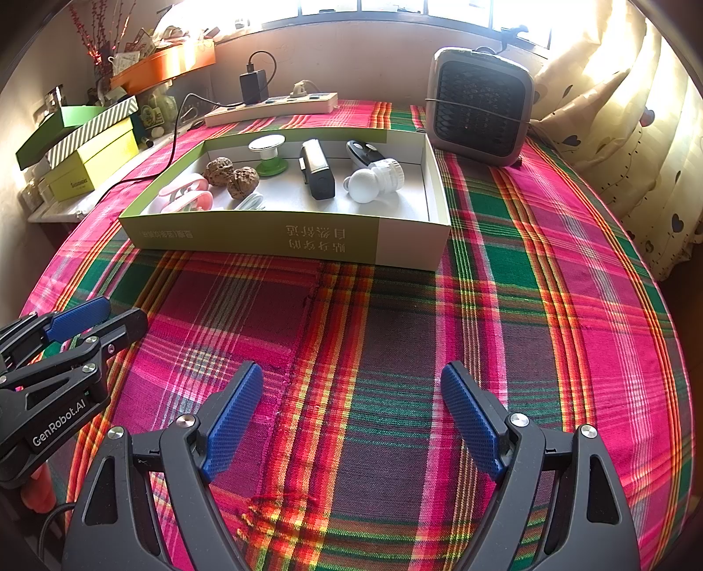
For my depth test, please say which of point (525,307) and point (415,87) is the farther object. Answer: point (415,87)
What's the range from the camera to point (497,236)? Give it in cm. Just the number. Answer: 18
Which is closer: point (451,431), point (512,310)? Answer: point (451,431)
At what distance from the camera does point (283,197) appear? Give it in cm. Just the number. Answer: 20
